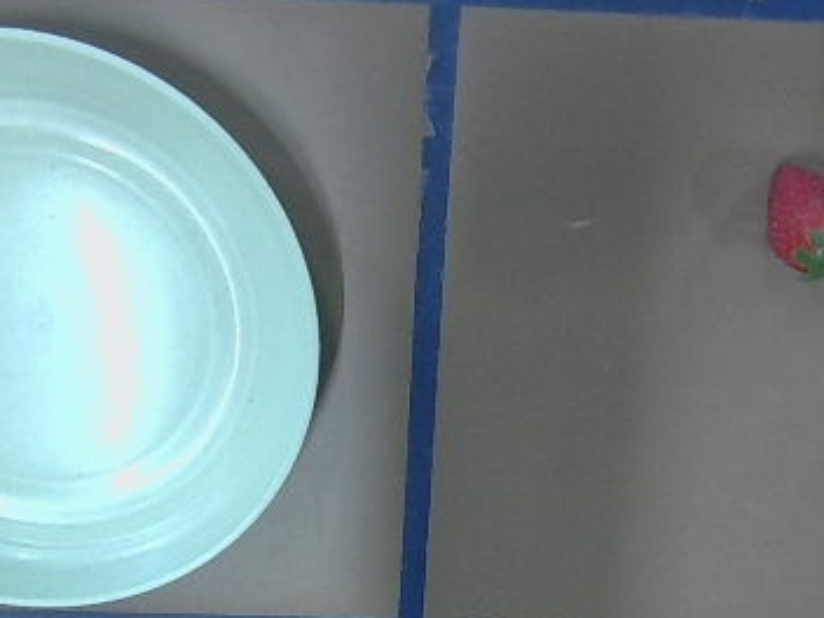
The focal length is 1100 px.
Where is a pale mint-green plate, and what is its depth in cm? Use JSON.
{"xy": [15, 305], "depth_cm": 37.9}
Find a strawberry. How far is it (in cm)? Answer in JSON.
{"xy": [818, 216], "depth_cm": 35.2}
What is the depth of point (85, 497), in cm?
40.3
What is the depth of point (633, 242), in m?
0.38
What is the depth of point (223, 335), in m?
0.38
